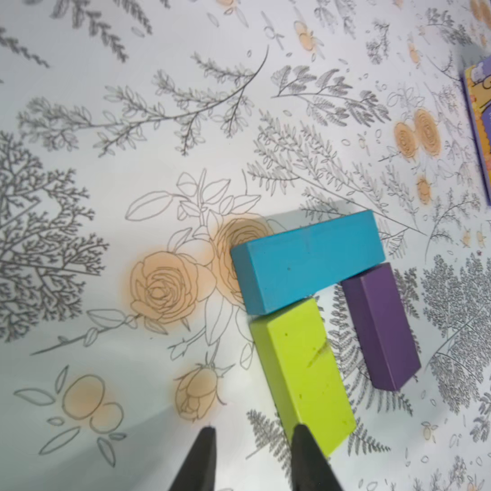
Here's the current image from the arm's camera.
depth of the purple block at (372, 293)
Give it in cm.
16.1 centimetres, roughly.
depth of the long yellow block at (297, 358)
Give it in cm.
12.8 centimetres, roughly.
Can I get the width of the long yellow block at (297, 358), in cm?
Close to 3.2 centimetres.
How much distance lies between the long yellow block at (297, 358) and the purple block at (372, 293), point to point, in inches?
2.4 inches or so.
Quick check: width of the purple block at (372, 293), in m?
Probably around 0.030 metres.
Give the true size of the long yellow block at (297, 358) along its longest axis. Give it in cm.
6.1 centimetres, roughly.
